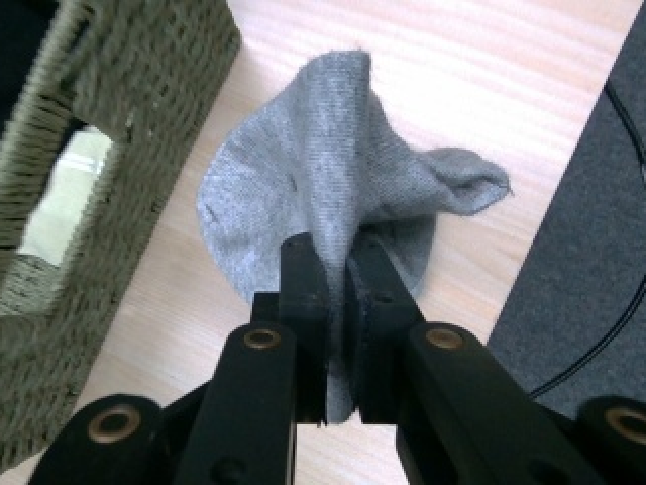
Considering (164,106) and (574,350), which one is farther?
(574,350)

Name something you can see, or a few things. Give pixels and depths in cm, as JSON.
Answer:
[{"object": "green woven basket", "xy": [65, 203], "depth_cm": 22.5}, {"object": "grey sock", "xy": [336, 192], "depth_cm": 9.4}]

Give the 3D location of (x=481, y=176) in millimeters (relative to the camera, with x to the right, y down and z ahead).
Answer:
(46, -19, 131)

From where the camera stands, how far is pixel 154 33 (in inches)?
6.59

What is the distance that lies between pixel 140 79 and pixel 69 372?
0.512 ft

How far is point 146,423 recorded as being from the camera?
5.6 centimetres

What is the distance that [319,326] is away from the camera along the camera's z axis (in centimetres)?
8.0

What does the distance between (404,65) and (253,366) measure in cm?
21.8

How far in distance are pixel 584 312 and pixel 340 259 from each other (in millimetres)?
976

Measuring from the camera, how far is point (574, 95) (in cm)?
23.8

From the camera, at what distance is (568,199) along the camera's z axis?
922 mm

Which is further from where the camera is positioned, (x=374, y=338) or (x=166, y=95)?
(x=166, y=95)

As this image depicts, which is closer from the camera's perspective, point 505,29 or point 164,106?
point 164,106

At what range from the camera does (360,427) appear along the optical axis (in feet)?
0.776

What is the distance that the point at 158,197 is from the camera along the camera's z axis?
23.2cm

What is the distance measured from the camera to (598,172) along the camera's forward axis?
3.018ft

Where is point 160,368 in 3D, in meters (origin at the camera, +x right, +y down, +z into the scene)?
(-0.092, 0.072, 0.243)

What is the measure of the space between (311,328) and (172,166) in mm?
181
